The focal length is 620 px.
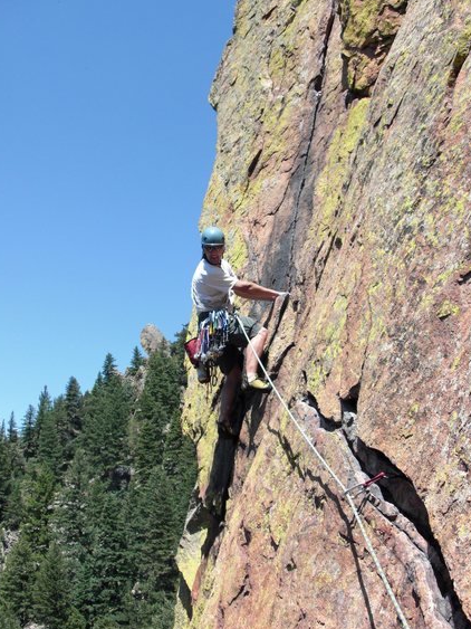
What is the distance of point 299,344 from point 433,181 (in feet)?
8.74

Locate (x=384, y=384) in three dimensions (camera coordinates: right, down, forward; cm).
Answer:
(114, 54, 473)

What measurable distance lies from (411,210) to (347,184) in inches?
75.5

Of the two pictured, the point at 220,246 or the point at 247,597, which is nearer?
the point at 247,597

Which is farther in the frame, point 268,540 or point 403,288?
point 268,540

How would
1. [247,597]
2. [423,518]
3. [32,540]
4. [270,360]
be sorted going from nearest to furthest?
[423,518] < [247,597] < [270,360] < [32,540]

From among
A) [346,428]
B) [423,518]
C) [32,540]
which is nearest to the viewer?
[423,518]

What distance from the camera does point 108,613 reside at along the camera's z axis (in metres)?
60.8

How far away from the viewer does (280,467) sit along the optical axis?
20.6 feet

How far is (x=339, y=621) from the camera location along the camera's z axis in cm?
454

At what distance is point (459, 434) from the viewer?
381 centimetres

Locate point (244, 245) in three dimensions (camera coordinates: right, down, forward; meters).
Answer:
(0.15, -1.10, 9.90)

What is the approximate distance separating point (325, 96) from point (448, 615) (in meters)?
7.04

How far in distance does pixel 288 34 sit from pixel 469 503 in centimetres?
926

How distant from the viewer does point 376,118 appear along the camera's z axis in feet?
21.0

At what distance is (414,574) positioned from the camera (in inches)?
156

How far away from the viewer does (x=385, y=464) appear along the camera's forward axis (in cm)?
460

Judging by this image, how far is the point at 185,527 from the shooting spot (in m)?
11.6

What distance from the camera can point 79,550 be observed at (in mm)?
71382

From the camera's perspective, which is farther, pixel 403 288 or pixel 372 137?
pixel 372 137

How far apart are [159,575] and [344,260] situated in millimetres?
61944

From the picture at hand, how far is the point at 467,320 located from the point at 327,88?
568 centimetres

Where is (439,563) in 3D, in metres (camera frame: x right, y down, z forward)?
(1.28, 1.57, 3.89)
